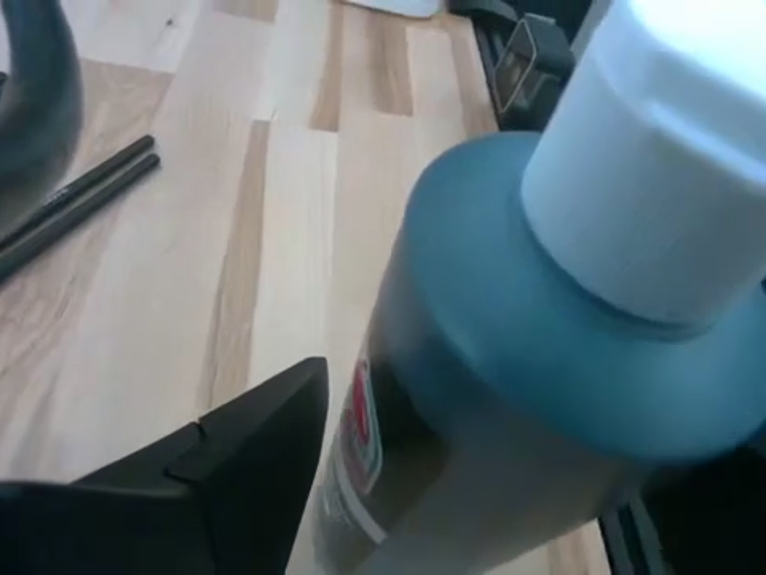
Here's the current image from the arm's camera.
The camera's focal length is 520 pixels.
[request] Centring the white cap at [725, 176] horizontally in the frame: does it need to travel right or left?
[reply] left
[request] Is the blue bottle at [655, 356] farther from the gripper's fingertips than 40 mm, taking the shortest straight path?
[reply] yes
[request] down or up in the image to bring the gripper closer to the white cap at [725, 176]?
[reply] up
